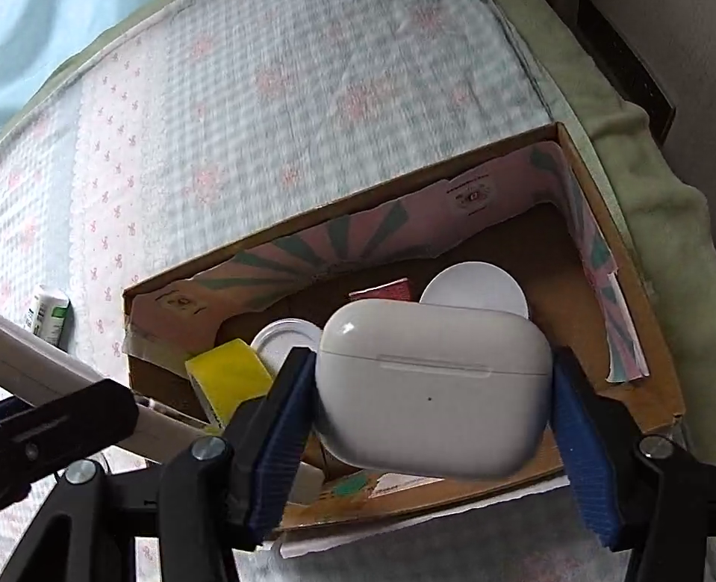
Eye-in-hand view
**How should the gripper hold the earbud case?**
Gently but firmly, by its sides.

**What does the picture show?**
A gripper holds a white earbud case over an open cardboard box with a few small items in it, on a patterned cloth.

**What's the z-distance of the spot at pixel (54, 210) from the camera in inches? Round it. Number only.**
21

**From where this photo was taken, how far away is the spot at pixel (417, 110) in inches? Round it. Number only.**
14

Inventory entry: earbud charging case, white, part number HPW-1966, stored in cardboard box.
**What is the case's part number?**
The part number is HPW-1966.

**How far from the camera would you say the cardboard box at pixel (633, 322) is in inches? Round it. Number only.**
8

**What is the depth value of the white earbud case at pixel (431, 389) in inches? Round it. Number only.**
4

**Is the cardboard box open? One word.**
Yes

